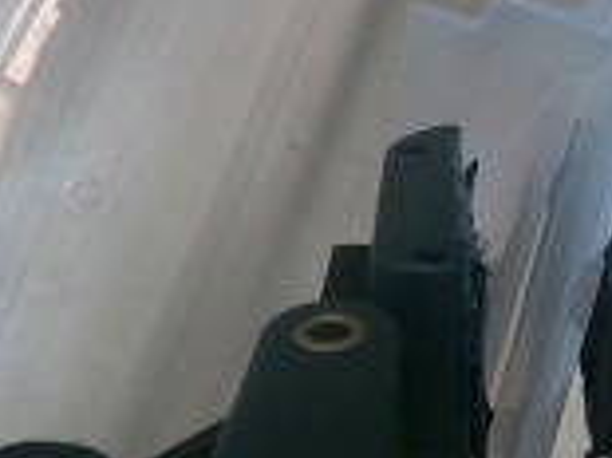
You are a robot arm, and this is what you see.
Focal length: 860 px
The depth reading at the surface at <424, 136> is three inches.
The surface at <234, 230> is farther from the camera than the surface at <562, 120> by four inches.
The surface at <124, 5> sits seven inches from the camera.
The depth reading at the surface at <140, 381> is seven inches.
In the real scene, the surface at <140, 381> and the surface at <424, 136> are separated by four inches, point to point.
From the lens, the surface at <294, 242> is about seven inches away.
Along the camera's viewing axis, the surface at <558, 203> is three inches out.
